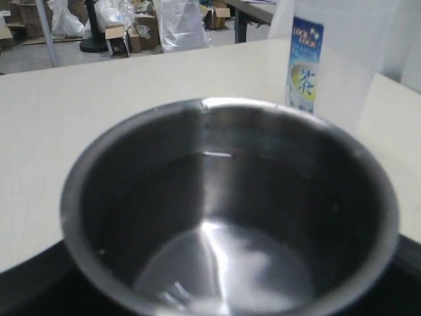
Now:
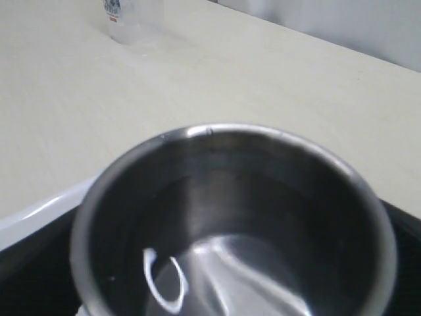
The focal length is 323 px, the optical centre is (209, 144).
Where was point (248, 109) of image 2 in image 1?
out of view
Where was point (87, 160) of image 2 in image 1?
out of view
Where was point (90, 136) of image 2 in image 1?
out of view
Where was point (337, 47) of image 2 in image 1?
out of view
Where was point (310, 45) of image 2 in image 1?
out of view
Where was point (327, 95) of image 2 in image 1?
out of view
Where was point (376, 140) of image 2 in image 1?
out of view
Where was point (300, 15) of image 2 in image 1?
out of view
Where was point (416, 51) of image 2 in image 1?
out of view
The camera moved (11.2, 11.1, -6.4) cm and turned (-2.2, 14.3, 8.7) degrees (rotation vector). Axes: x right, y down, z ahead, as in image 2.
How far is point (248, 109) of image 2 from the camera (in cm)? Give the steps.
Match in image 1: out of view, so can't triangulate
Estimated depth ≈ 28.0 cm
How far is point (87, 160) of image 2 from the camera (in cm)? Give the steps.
Match in image 1: out of view, so can't triangulate
Estimated depth ≈ 22.1 cm
